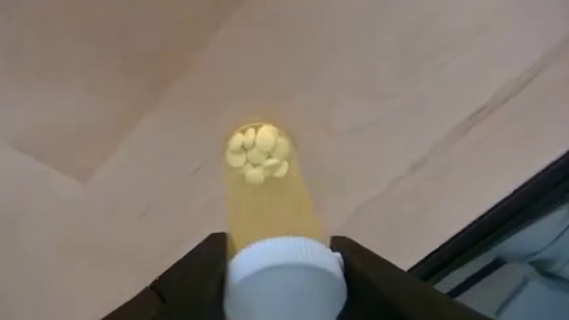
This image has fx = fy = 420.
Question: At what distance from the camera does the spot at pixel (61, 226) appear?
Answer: 13.5 cm

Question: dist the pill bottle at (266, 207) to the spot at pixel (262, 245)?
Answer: 2.3 cm

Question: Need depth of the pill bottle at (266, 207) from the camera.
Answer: 11.1 cm

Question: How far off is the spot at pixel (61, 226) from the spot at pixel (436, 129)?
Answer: 13.5 cm

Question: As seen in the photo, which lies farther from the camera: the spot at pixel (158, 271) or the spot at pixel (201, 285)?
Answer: The spot at pixel (158, 271)

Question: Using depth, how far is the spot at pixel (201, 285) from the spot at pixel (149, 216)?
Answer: 7.4 cm

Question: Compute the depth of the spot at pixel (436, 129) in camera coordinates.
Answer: 15.6 cm

